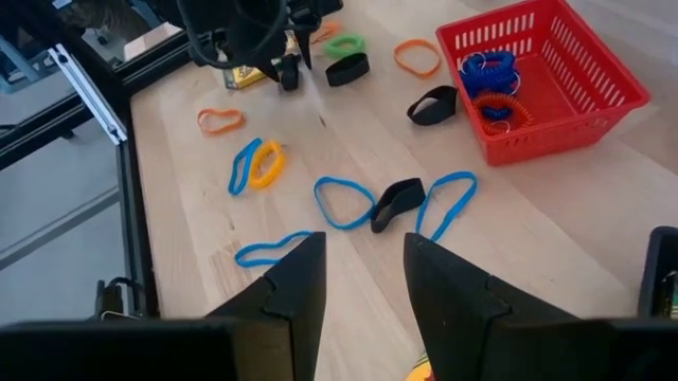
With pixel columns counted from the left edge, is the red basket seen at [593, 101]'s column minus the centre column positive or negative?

positive

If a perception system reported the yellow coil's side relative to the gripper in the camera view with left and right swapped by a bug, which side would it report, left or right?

right

